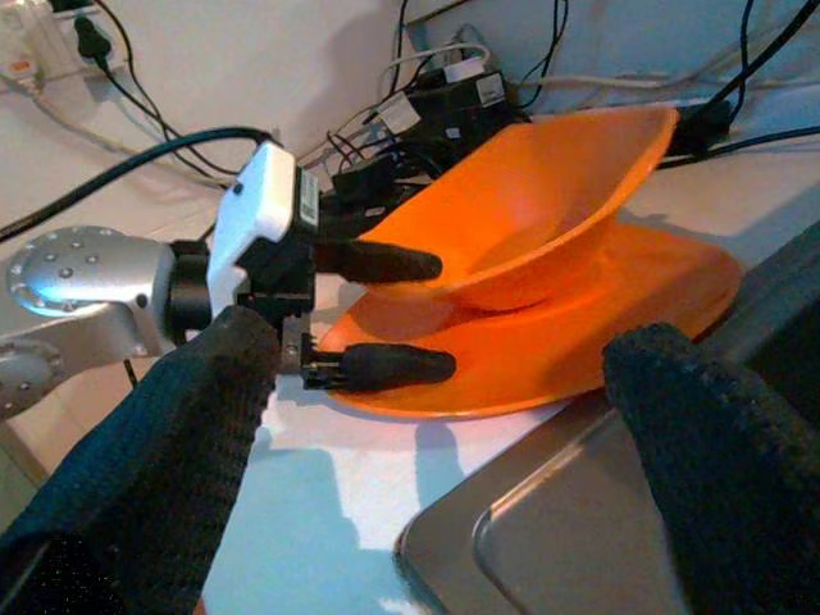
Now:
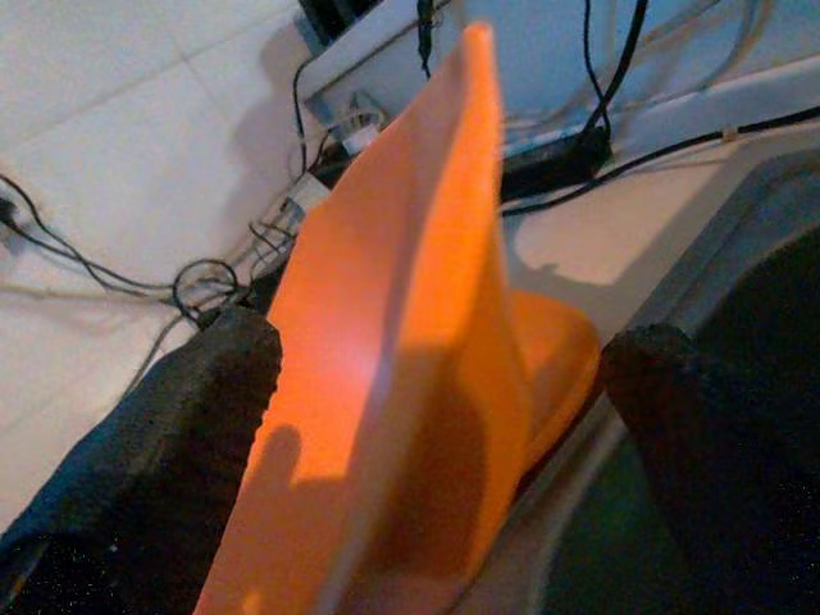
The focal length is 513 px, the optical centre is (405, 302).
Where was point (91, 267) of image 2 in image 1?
[168, 131]
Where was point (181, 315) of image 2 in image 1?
hidden
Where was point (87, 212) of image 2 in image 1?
[175, 76]
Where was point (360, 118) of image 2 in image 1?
[462, 51]
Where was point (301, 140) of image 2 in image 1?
[397, 60]
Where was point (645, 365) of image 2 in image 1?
on the gripper
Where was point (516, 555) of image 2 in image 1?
hidden
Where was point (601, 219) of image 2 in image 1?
[717, 184]
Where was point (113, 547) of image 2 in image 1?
on the gripper
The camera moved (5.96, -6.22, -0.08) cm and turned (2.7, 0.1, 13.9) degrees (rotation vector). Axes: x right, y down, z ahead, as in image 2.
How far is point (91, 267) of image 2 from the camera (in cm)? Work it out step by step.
In image 1: (168, 131)
Lens distortion: small
Corrected for the turn = (168, 131) rotated by (-2.7, -0.1, -13.9) degrees = (139, 218)
Parallax in y = 218 − 267 = -49 px
Pixels from centre = 218 − 302 = -84 px
Depth = (focal length × move down − pixels from centre × move ahead) ÷ parallax = (513 × (-6.22) − (-84) × (-0.08)) ÷ (-49) = (-3190.86 − 6.72) ÷ (-49) = -3197.58 ÷ (-49) = 65.3 cm
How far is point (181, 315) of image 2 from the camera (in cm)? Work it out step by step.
In image 1: hidden, so can't triangulate
Estimated depth ≈ 72.5 cm
